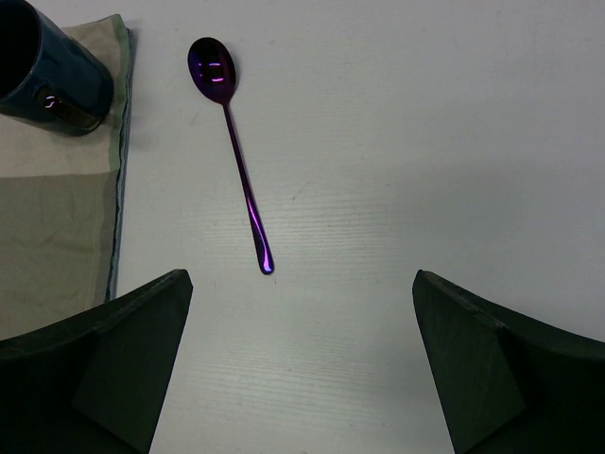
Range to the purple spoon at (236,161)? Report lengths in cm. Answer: 31.3 centimeters or so.
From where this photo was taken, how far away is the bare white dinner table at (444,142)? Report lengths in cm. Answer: Around 28.1 centimeters.
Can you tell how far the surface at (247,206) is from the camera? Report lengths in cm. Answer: That's 30.7 centimeters.
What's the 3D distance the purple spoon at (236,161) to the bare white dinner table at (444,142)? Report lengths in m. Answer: approx 0.166 meters
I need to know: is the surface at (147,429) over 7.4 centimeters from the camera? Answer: yes
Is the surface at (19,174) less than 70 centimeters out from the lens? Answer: yes
